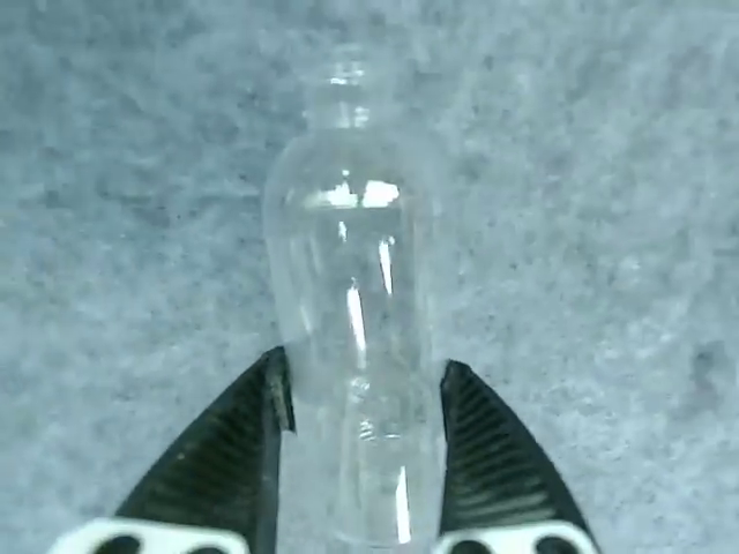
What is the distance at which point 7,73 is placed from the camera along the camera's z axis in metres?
0.12

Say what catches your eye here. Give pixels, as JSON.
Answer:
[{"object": "clear bottle", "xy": [353, 300]}]

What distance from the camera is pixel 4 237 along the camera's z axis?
5.33 inches

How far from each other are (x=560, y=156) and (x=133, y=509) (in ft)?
0.37

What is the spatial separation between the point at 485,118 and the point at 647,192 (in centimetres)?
4.5

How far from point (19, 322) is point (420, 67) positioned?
0.13 metres

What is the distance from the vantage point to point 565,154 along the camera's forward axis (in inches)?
4.96

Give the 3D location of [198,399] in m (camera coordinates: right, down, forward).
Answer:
(-0.055, 0.036, 0.155)

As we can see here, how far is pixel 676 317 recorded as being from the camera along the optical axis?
142 millimetres

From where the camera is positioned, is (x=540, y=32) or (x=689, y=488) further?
(x=689, y=488)

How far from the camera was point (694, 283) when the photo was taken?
13.8cm

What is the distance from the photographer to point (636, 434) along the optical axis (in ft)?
0.52

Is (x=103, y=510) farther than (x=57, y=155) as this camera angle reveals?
Yes

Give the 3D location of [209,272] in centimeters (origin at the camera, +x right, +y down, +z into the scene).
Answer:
(-4.6, -0.1, 13.9)

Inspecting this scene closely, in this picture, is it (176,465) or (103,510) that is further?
(103,510)

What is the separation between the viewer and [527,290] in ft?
0.46

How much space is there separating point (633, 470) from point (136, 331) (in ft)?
0.50

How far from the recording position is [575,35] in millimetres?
117
